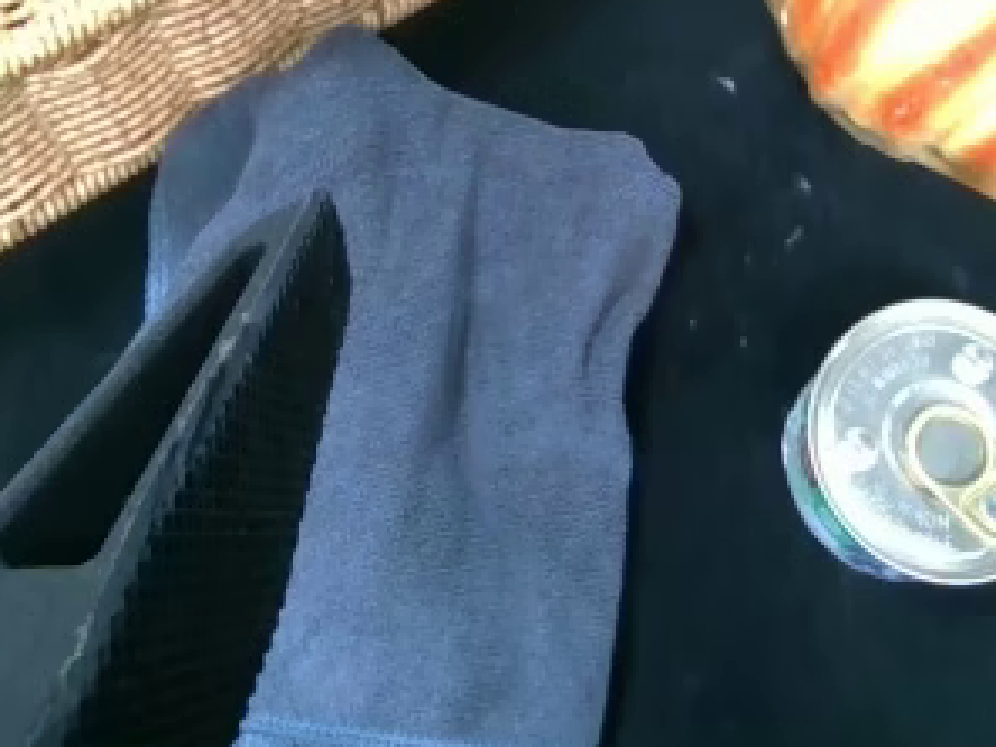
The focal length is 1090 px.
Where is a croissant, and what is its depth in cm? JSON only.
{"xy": [943, 52], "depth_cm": 29.0}
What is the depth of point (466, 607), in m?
0.246
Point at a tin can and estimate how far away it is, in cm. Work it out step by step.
Position in the image: (930, 425)
Edges: (932, 301), (932, 580)
Apparent size = 580 - 301 = 279 px
True size ≈ 6.5 cm
Distance from the camera = focal length × true size / apparent size = 1090 × 6.5 / 279 = 25.4 cm
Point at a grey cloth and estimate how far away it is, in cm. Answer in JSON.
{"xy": [422, 725], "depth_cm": 23.8}
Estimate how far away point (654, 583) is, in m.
0.267
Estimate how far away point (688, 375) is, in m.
0.286
